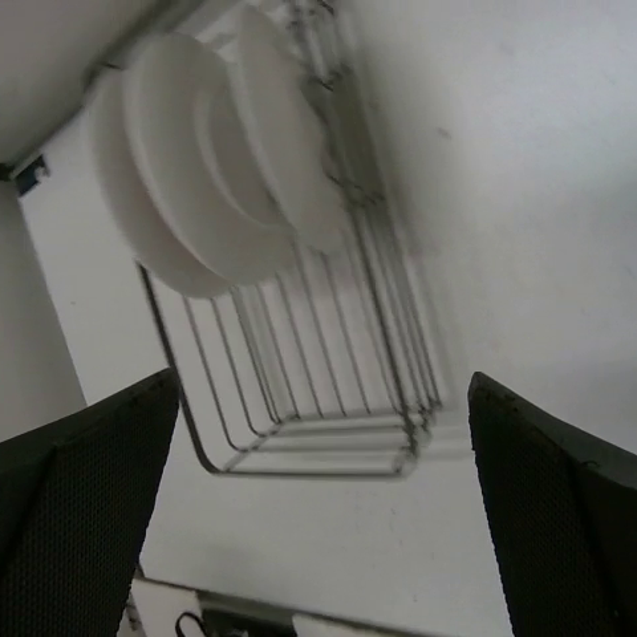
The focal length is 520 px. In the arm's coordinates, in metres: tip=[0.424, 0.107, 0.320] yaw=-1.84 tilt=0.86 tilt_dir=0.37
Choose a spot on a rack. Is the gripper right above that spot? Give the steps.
Rack: pixel (315, 384)
Spot straight below the gripper: (567, 273)
Gap right in the picture ≈ -0.244 m
Gap up in the picture ≈ -0.140 m
Picture right, in the arm's axes = (cos(yaw), sin(yaw)) = (cos(-1.84), sin(-1.84)) = (-0.266, -0.964)
Picture up, in the arm's axes = (-sin(yaw), cos(yaw)) = (0.964, -0.266)
Move = gap right × picture right + gap up × picture up = -0.244 × (-0.266, -0.964) + (-0.140) × (0.964, -0.266) = (-0.070, 0.272) m
Target = tip + move = (0.424, 0.107) + (-0.070, 0.272) = (0.354, 0.379) m
Length of the move = √((-0.070)² + 0.272²) = 0.281 m
Lined up (within 0.02 m)? 0.281 ≥ 0.02, so no
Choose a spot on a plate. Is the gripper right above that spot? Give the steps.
Plate: pixel (153, 244)
Spot straight below the gripper: (567, 273)
Gap right in the picture ≈ -0.265 m
Gap up in the picture ≈ 0.018 m
Picture right, in the arm's axes = (cos(yaw), sin(yaw)) = (cos(-1.84), sin(-1.84)) = (-0.266, -0.964)
Picture up, in the arm's axes = (-sin(yaw), cos(yaw)) = (0.964, -0.266)
Move = gap right × picture right + gap up × picture up = -0.265 × (-0.266, -0.964) + 0.018 × (0.964, -0.266) = (0.088, 0.251) m
Target = tip + move = (0.424, 0.107) + (0.088, 0.251) = (0.512, 0.358) m
Length of the move = √(0.088² + 0.251²) = 0.266 m
Lined up (within 0.02 m)? 0.266 ≥ 0.02, so no
